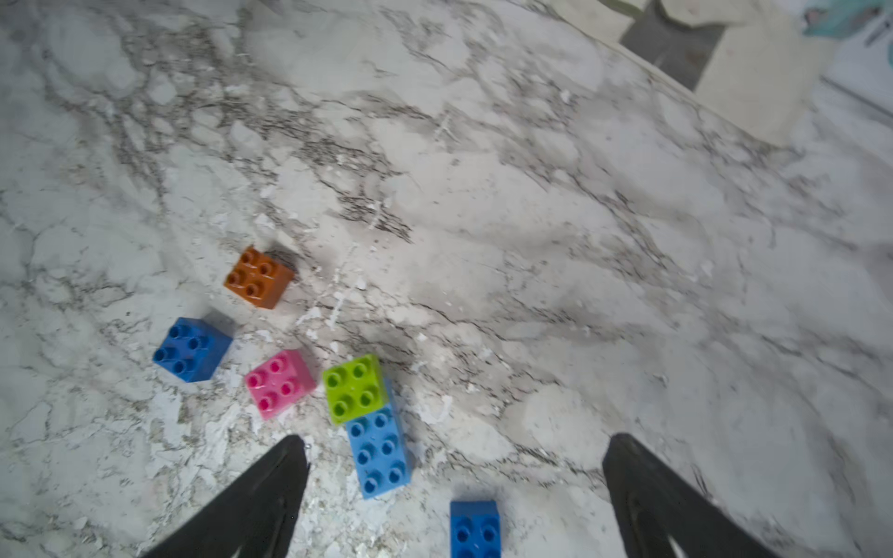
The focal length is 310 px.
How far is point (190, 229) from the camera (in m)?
0.250
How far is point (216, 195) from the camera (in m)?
0.255
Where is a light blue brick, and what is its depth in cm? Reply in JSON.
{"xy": [378, 451], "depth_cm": 20.2}
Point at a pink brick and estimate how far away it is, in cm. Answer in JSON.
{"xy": [279, 382], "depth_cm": 20.9}
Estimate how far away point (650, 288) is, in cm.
24.4
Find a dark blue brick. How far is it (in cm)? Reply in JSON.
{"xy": [475, 528], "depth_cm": 19.4}
